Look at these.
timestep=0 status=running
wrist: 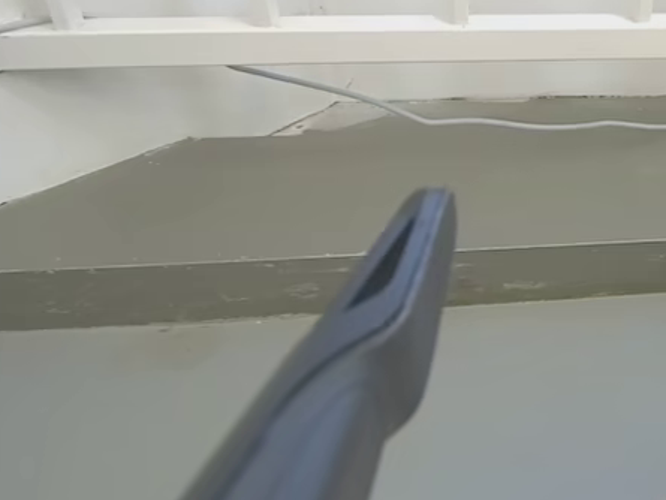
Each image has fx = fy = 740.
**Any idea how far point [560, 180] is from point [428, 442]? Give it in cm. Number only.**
33.2

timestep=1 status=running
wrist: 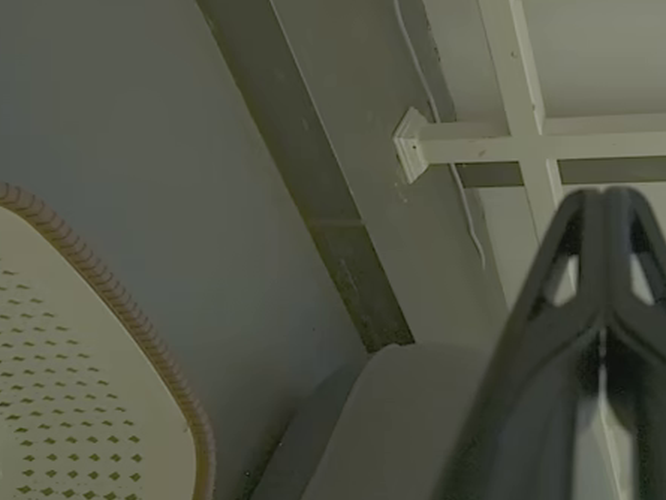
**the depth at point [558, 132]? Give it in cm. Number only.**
83.1

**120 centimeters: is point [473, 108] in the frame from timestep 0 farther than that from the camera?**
No

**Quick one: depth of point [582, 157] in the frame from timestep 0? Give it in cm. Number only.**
83.7

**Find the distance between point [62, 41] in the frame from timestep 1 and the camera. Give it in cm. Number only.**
61.1

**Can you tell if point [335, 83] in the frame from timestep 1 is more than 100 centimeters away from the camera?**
No

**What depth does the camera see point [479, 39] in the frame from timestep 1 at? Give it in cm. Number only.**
100.6

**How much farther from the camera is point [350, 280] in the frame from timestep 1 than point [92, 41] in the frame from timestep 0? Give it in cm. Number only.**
13.2

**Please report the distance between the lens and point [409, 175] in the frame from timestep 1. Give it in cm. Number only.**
94.0

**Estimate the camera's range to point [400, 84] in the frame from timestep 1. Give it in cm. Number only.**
93.0

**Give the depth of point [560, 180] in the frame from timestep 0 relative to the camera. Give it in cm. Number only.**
80.9

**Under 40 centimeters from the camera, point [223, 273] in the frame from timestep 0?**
No

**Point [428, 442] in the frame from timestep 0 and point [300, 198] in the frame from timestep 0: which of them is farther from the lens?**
point [300, 198] in the frame from timestep 0

